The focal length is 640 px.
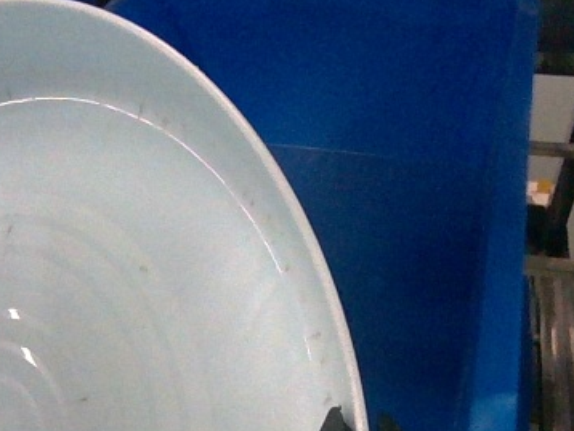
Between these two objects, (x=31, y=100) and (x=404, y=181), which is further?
(x=404, y=181)

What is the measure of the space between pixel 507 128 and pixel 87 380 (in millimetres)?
308

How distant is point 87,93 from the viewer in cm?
13.4

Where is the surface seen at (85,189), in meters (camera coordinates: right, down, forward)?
(-0.041, -0.005, 0.135)

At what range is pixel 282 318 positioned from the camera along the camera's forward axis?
105 millimetres

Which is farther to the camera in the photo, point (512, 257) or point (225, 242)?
point (512, 257)

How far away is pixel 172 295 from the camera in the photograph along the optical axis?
0.395 feet

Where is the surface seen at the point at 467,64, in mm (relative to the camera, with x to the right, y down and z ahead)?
(150, -124, 547)

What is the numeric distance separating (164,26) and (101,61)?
0.508 m

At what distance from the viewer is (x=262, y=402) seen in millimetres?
106

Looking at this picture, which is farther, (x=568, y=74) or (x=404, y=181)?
(x=568, y=74)

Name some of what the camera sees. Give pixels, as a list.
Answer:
- blue tray (400, 255)

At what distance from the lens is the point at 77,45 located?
4.94 inches

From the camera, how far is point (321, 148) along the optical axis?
2.100 feet

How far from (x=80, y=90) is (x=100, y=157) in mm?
14

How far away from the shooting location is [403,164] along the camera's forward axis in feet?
2.026

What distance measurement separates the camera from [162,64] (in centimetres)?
11.1
